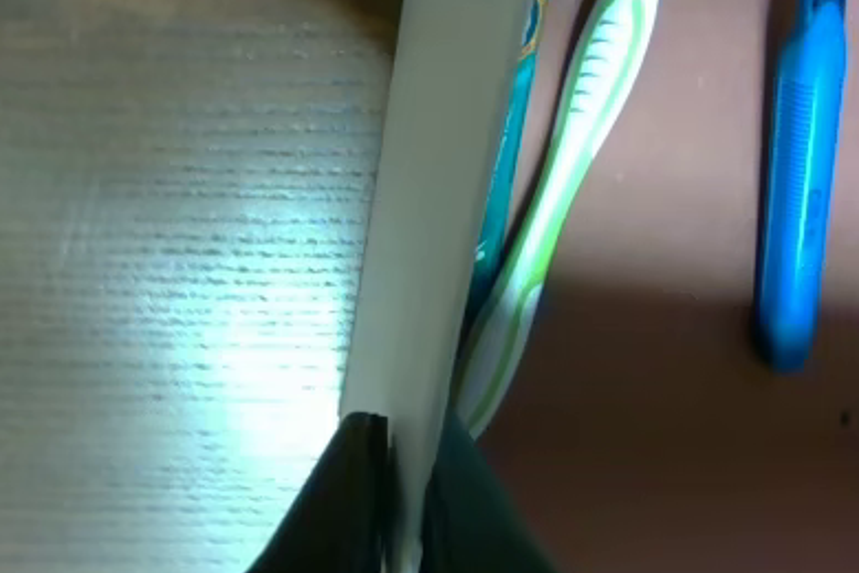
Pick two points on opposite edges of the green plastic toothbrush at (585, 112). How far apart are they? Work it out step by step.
Physical span ≈ 1.2 cm
Edges: (562, 103), (614, 123)
Span in the image = sqrt((614 - 562)^2 + (123 - 103)^2) = 56 px
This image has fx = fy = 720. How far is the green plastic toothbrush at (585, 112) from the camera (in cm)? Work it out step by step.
Distance from the camera = focal length * physical span / span in the image = 720 * 1.2 / 56 = 15.4 cm
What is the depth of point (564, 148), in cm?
15.4
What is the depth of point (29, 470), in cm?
17.9
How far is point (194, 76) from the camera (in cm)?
14.7
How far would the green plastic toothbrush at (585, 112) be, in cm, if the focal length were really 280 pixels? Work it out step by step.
Distance from the camera = focal length * physical span / span in the image = 280 * 1.2 / 56 = 6.0 cm
